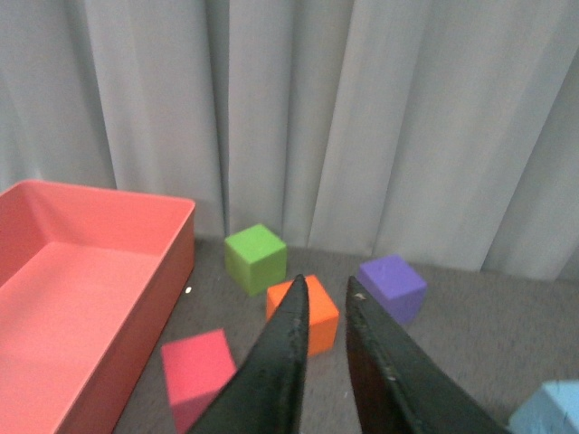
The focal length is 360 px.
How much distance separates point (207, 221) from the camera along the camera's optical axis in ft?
1.837

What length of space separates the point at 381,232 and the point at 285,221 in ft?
0.477

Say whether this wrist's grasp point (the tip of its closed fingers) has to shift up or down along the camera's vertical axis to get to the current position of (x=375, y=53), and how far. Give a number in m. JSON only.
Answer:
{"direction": "up", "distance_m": 0.204}

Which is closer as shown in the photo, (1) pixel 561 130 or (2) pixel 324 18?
(2) pixel 324 18

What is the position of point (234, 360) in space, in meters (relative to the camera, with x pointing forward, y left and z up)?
(0.395, 0.060, -0.151)

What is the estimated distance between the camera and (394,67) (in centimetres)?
40.8

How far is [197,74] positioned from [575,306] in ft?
1.948

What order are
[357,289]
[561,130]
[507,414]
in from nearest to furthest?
[357,289]
[507,414]
[561,130]

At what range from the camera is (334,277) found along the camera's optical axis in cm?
51.1

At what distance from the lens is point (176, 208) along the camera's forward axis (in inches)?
18.41

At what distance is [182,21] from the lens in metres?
0.406

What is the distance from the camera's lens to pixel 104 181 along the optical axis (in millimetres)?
542

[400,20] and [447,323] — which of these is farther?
[447,323]

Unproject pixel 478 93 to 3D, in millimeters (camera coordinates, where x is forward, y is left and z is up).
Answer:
(406, -214, 146)

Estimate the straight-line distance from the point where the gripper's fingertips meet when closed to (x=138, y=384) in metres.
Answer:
0.348

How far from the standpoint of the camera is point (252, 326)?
43.4cm

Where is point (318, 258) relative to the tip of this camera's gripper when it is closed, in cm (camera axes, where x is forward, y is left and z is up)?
(44.0, -3.4, -3.5)

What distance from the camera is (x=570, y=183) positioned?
0.458 metres

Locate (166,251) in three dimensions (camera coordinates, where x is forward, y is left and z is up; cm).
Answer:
(38.8, 13.1, -3.2)

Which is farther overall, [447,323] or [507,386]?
[447,323]

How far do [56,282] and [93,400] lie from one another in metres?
0.246

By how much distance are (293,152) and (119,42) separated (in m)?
0.245

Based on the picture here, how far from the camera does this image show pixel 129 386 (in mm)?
352

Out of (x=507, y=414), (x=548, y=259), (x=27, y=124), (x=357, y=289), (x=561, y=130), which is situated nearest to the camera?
(x=357, y=289)

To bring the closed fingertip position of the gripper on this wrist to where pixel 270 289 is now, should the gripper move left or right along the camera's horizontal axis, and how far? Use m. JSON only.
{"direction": "left", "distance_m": 0.031}

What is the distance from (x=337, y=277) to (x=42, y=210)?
419 millimetres

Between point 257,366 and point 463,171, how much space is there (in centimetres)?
46.7
